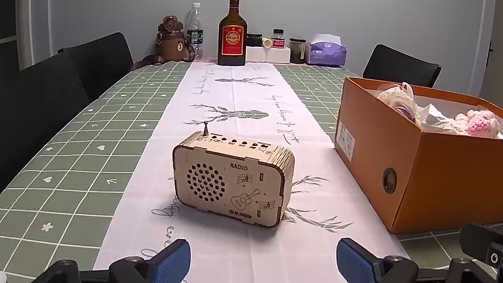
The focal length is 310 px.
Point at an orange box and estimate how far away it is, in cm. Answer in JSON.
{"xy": [423, 180], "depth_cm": 27.3}
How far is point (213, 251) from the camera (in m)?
0.272
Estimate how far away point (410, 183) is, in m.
0.274
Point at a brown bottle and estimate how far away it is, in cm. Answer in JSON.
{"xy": [232, 29], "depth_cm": 96.8}
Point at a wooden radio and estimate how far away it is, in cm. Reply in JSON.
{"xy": [237, 178], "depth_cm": 28.6}
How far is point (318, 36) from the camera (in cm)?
115.3
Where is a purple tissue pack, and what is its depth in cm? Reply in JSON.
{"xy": [322, 53], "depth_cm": 112.5}
